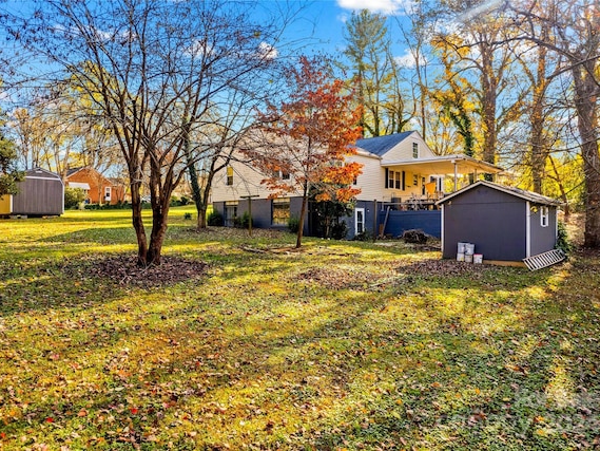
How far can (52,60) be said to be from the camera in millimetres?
7458

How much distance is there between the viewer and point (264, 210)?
21.5 metres

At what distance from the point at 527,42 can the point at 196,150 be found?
315 inches

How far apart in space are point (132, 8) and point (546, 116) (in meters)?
8.21

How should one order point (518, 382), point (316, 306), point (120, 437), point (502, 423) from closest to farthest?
point (120, 437)
point (502, 423)
point (518, 382)
point (316, 306)

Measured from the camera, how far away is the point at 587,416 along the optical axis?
417cm

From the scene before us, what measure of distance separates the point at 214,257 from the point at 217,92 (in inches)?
185

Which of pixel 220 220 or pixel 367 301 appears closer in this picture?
pixel 367 301

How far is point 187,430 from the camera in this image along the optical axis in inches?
137

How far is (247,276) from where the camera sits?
9.58 m

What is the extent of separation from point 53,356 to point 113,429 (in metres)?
1.77

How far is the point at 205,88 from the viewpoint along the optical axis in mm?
9589

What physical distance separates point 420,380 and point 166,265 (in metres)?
6.73

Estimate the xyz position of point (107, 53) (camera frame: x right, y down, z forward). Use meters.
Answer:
(-3.69, -3.29, 7.58)

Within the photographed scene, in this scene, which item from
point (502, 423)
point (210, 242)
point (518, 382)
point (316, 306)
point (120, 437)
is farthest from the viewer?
point (210, 242)

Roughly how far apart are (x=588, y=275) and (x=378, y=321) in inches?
331

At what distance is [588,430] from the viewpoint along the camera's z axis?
12.9ft

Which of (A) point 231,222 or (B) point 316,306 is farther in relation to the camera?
(A) point 231,222

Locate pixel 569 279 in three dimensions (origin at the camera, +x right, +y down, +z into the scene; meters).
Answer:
(7.18, 1.43, 11.00)

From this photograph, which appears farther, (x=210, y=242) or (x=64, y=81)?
(x=210, y=242)

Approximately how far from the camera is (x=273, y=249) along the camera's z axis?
14.1 metres

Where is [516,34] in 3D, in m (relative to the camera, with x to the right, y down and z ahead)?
(5.12, -4.53, 9.75)

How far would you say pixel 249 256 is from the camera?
12.4m
